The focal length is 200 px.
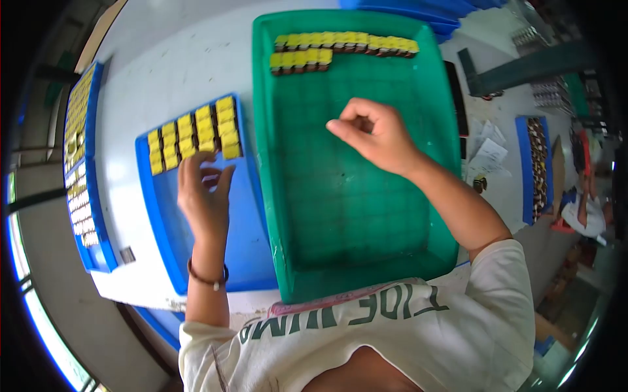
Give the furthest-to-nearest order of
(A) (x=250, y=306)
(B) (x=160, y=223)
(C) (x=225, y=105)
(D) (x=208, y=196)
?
(A) (x=250, y=306), (B) (x=160, y=223), (C) (x=225, y=105), (D) (x=208, y=196)

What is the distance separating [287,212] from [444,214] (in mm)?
239

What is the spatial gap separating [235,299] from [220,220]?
21.8cm

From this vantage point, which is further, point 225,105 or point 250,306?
point 250,306

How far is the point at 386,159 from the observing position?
0.215 metres

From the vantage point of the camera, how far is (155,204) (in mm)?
287

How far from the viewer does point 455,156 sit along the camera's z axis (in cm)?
25.0

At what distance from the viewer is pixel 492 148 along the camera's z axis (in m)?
0.286

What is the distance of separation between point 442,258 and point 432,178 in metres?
0.178

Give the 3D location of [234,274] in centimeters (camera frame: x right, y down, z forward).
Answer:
(-15.7, 14.6, 32.9)

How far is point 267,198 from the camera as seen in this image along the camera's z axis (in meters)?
0.238

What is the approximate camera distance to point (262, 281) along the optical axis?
339 millimetres

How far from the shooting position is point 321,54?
0.837ft

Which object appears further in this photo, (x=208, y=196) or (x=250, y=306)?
(x=250, y=306)

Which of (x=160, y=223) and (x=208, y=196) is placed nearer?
(x=208, y=196)

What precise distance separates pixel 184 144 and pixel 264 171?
0.504ft

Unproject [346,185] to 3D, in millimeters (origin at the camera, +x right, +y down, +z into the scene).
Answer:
(43, -16, 320)

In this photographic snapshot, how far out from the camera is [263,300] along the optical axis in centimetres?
34.8

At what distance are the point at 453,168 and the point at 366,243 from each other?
19.0 centimetres

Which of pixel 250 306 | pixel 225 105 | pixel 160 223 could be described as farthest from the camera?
pixel 250 306

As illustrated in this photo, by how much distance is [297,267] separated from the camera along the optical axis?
1.079ft

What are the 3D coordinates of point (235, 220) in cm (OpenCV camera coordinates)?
(-14.1, 4.1, 31.8)

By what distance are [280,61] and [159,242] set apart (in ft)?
1.225
